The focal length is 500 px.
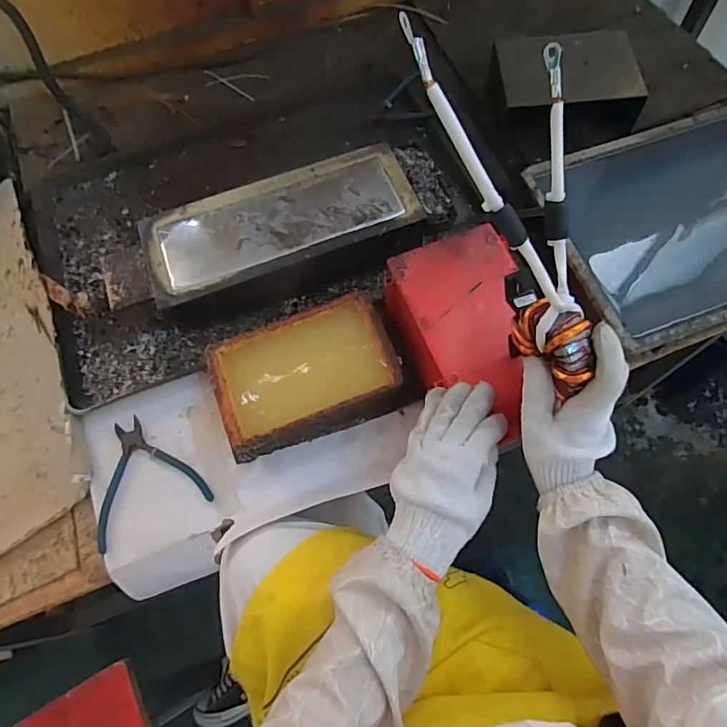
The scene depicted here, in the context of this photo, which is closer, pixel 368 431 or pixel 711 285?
pixel 368 431

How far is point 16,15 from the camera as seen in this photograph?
749 millimetres

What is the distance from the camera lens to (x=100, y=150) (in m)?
0.830

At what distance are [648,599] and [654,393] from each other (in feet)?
3.912

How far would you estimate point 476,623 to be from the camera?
0.481 metres

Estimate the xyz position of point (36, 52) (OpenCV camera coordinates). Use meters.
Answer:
(-0.486, -0.467, 0.770)

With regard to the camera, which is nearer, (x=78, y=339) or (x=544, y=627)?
(x=544, y=627)

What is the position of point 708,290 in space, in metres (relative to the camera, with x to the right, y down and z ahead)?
(0.721, -0.155, 0.999)

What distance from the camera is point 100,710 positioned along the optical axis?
59.6 centimetres

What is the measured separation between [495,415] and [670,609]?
0.665 ft

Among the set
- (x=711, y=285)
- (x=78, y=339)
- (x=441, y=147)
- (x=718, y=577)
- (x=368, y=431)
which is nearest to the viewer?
(x=368, y=431)

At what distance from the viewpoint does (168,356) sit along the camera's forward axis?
2.190 ft

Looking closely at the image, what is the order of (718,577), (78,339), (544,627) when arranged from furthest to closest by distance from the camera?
(718,577), (78,339), (544,627)

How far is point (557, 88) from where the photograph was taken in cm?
33.7

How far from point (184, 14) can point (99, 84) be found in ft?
0.626

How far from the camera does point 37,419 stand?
677mm

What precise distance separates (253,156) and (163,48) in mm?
312

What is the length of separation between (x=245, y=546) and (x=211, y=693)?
495 millimetres

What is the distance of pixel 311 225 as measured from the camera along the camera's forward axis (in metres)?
0.632

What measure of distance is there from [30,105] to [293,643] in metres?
0.943

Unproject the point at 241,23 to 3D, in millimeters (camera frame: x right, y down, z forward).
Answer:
(-217, -615, 901)

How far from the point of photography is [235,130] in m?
0.822

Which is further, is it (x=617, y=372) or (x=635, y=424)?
(x=635, y=424)
